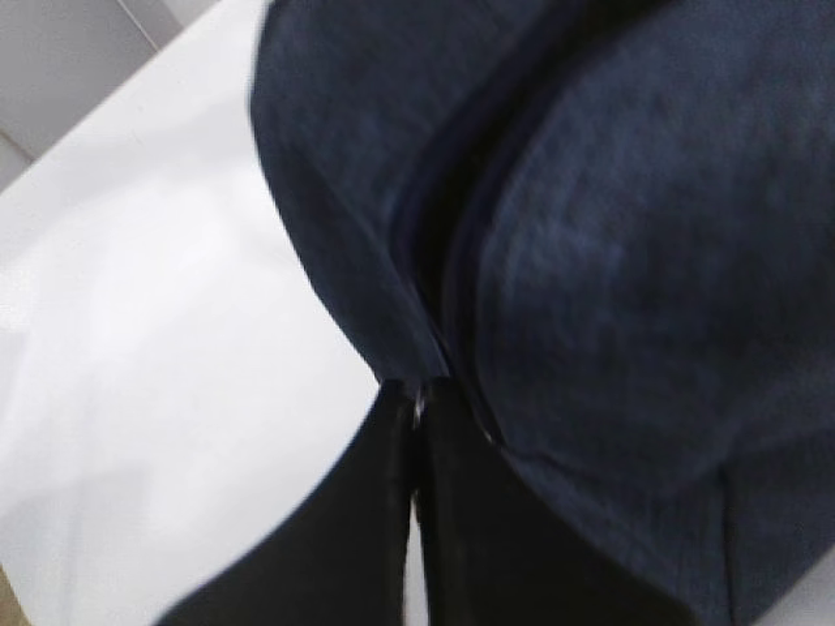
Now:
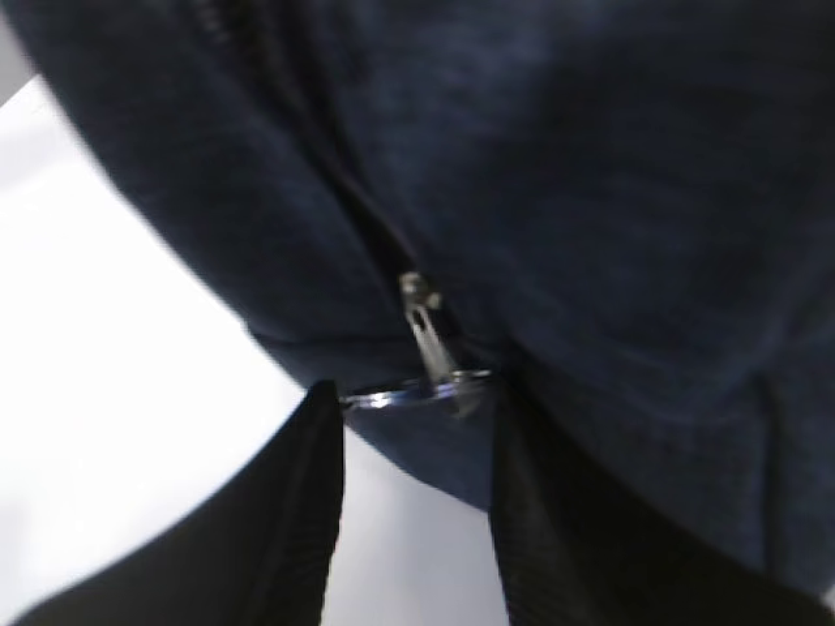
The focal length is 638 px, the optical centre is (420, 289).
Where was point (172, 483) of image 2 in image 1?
[267, 457]
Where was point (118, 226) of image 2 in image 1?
[221, 229]
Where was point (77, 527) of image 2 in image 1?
[187, 483]
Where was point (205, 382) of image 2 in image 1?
[296, 378]
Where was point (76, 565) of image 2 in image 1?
[186, 513]
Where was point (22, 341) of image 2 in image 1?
[136, 319]
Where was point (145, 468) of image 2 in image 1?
[244, 442]
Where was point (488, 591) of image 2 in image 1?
hidden
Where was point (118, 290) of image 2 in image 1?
[221, 287]
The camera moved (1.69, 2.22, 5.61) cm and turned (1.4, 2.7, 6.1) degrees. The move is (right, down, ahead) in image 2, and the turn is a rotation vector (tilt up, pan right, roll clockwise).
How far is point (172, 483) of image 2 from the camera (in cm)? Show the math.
In image 1: (267, 457)
Lens distortion: small
Without the rotation = (267, 457) rotated by (-1.4, -2.7, -6.1) degrees = (254, 493)
Disparity in x = 254 - 172 = 82 px
Pixels from centre = 254 - 420 = -166 px
Depth = (focal length * move right - pixels from centre * move ahead) / disparity = (638 * 1.69 - (-166) * 5.61) / 82 = (1078.22 - (-931.26)) / 82 = 2009.48 / 82 = 24.5 cm
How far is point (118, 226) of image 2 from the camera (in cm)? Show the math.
In image 1: (221, 229)
Lens distortion: small
Without the rotation = (221, 229) rotated by (-1.4, -2.7, -6.1) degrees = (183, 267)
Disparity in x = 183 - 118 = 65 px
Pixels from centre = 183 - 420 = -237 px
Depth = (focal length * move right - pixels from centre * move ahead) / disparity = (638 * 1.69 - (-237) * 5.61) / 65 = (1078.22 - (-1329.57)) / 65 = 2407.79 / 65 = 37.0 cm
